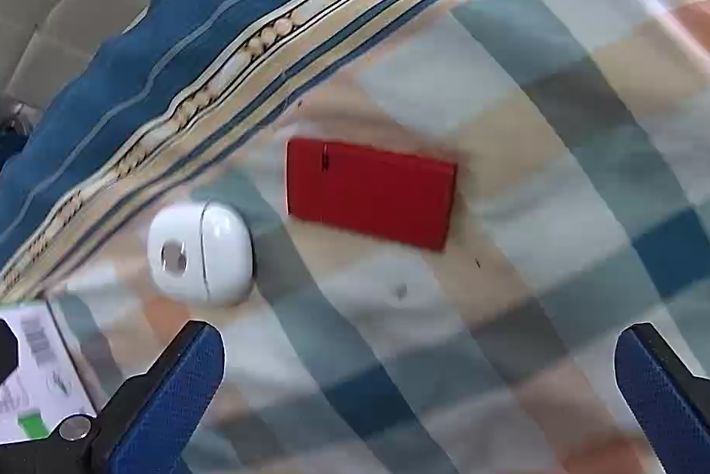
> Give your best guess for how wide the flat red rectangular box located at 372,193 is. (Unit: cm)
3.4 centimetres
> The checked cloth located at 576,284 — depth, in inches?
6.7 inches
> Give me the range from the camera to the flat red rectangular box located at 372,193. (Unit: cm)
18.0 centimetres
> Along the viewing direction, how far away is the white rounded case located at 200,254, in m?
0.186 metres
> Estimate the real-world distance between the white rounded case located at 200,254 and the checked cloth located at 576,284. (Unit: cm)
15.3 centimetres
